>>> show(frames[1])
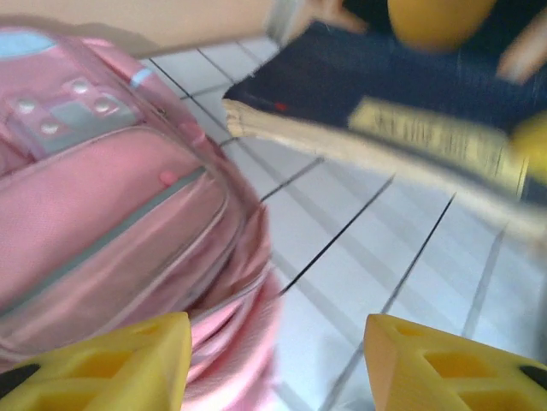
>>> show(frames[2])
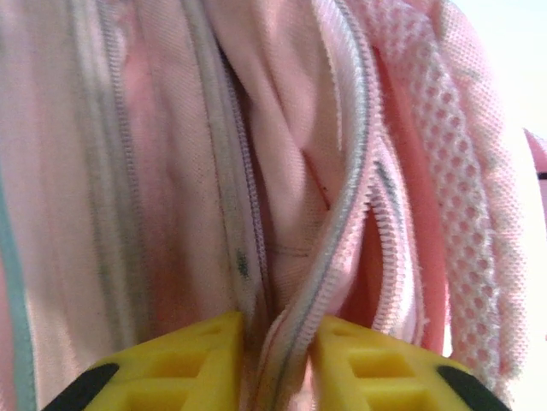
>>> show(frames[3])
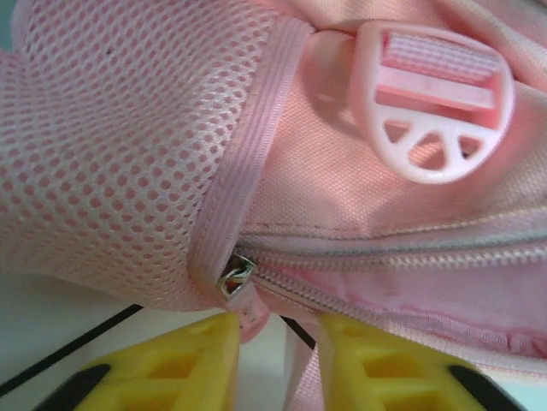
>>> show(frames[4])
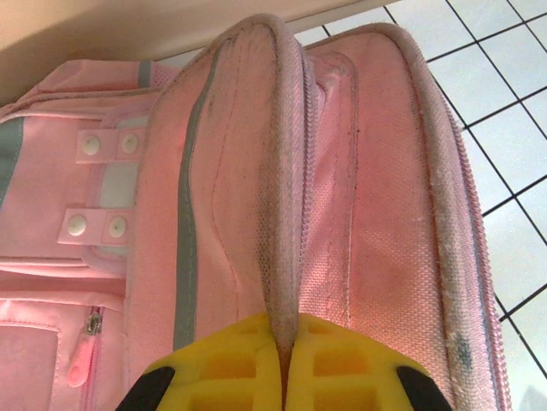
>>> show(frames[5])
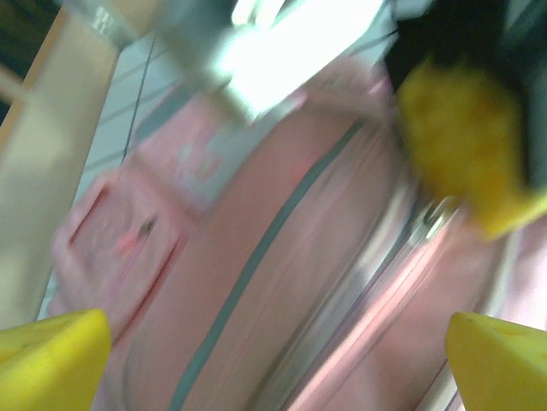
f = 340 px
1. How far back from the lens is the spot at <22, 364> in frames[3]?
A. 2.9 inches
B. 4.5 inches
B
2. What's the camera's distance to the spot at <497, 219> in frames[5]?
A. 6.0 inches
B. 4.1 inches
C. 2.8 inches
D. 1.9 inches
B
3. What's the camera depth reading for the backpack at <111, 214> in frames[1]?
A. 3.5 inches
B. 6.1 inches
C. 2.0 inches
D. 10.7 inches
D
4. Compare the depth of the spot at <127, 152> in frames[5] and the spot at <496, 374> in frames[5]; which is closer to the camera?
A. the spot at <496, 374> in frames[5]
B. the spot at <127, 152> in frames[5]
A
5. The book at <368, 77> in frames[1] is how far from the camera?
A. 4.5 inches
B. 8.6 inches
B
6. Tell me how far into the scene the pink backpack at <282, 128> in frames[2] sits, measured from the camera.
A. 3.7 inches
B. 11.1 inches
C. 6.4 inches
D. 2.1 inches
A
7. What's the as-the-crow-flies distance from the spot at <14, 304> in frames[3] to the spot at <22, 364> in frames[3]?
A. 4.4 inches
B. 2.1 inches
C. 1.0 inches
C
